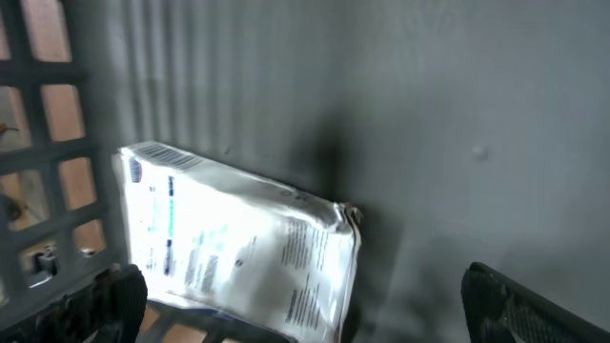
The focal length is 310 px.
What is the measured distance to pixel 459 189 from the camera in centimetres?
11.9

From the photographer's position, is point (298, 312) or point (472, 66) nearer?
point (472, 66)

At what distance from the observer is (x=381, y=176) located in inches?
5.02

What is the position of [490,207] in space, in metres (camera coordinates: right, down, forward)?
(0.070, 0.013, 0.117)

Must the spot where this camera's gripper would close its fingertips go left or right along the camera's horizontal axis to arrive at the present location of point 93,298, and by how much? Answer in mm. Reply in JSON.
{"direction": "left", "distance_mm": 49}

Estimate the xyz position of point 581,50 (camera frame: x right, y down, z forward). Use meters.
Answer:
(0.085, -0.038, 0.095)

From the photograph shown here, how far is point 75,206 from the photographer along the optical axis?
0.519 ft

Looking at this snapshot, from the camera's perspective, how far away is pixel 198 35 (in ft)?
0.443

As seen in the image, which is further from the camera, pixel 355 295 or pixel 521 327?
pixel 355 295

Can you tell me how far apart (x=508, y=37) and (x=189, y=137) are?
0.136 metres

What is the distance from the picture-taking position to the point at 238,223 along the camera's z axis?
5.25 inches

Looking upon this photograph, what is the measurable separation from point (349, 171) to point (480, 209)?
0.173 ft

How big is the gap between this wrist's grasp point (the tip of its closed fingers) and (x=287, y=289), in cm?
4.6

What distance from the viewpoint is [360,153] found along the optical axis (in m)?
0.127

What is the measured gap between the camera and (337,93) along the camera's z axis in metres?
0.124

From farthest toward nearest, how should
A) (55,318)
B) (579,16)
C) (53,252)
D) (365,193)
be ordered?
(53,252), (365,193), (579,16), (55,318)

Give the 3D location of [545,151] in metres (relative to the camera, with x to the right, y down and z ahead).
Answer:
(0.083, -0.007, 0.106)

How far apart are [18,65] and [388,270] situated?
179 mm

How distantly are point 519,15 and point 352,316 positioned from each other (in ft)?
0.464

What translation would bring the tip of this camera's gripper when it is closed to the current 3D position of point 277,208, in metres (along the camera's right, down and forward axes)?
(-0.011, -0.019, 0.031)

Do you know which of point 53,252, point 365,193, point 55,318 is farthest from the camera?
point 53,252

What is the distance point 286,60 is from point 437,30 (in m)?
0.057

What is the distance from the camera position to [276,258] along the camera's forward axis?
0.134m

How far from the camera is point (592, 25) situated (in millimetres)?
92

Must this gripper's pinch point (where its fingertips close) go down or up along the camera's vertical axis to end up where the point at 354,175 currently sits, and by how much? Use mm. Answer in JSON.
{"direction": "up", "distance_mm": 32}

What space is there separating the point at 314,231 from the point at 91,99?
130 millimetres

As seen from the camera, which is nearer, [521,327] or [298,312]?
[521,327]
